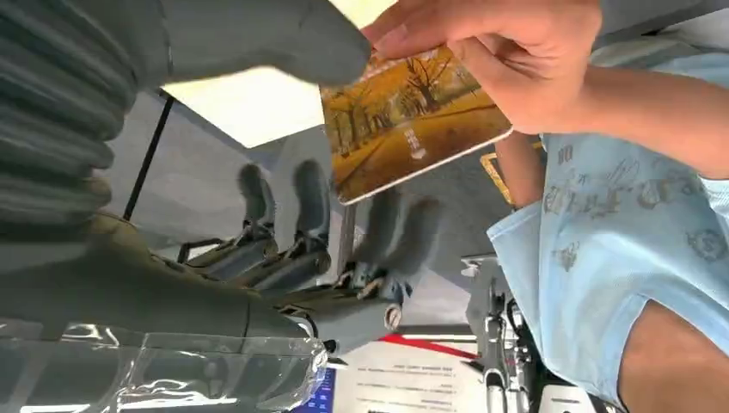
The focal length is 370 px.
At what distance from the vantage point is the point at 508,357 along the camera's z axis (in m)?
1.734
